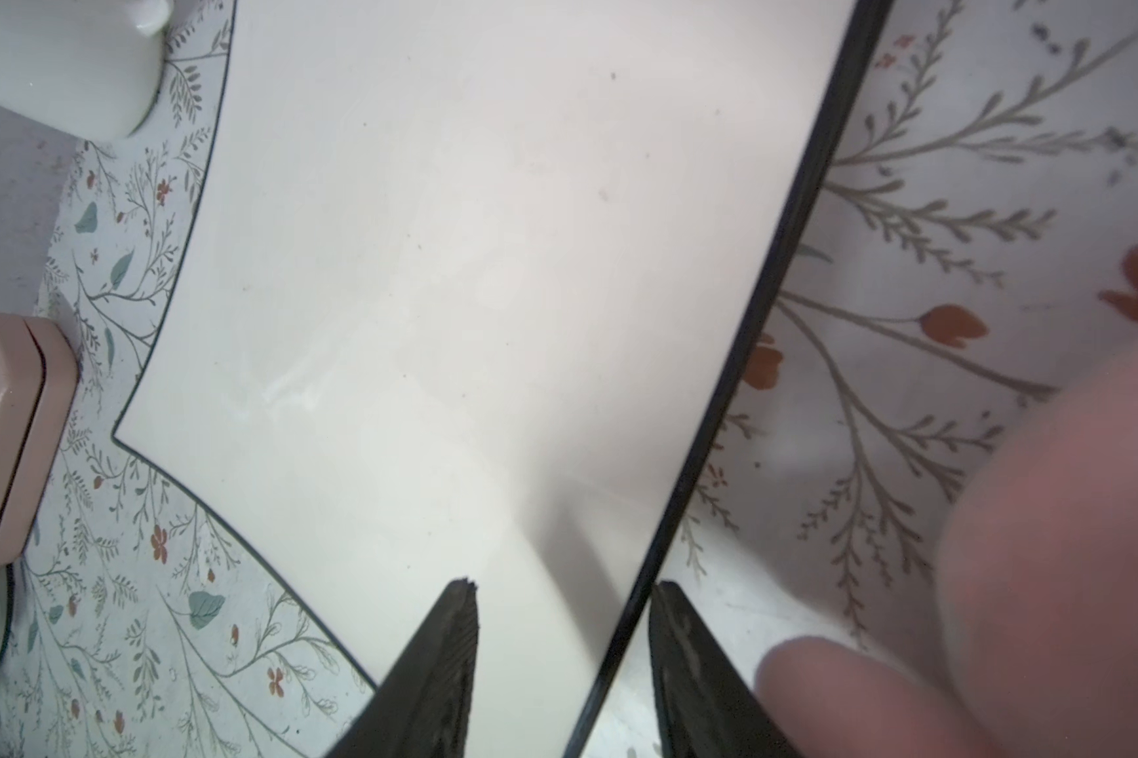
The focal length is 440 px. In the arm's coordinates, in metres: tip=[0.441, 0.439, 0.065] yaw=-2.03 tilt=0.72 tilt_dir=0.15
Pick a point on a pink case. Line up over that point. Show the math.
Pink case: pixel (40, 376)
Where the gripper would land: (604, 564)
Error right in the picture ≈ -0.366 m
Error up in the picture ≈ 0.060 m
Picture right, in the arm's axes = (cos(yaw), sin(yaw)) = (cos(-2.03), sin(-2.03)) = (-0.443, -0.896)
Picture up, in the arm's axes = (-sin(yaw), cos(yaw)) = (0.896, -0.443)
Move = error right * picture right + error up * picture up = -0.366 * (-0.443, -0.896) + 0.060 * (0.896, -0.443) = (0.216, 0.301) m
Goal = tip + move = (0.441, 0.439) + (0.216, 0.301) = (0.657, 0.740) m
Length of the move = sqrt(0.216^2 + 0.301^2) = 0.370 m
Lined up before moving (within 0.02 m)? 0.370 >= 0.02, so no
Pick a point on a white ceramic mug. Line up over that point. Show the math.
White ceramic mug: pixel (49, 43)
Where the gripper would land: (604, 564)
Error right in the picture ≈ -0.266 m
Error up in the picture ≈ 0.206 m
Picture right, in the arm's axes = (cos(yaw), sin(yaw)) = (cos(-2.03), sin(-2.03)) = (-0.443, -0.896)
Picture up, in the arm's axes = (-sin(yaw), cos(yaw)) = (0.896, -0.443)
Move = error right * picture right + error up * picture up = -0.266 * (-0.443, -0.896) + 0.206 * (0.896, -0.443) = (0.302, 0.147) m
Goal = tip + move = (0.441, 0.439) + (0.302, 0.147) = (0.743, 0.586) m
Length of the move = sqrt(0.302^2 + 0.147^2) = 0.336 m
Lined up before moving (within 0.02 m)? 0.336 >= 0.02, so no
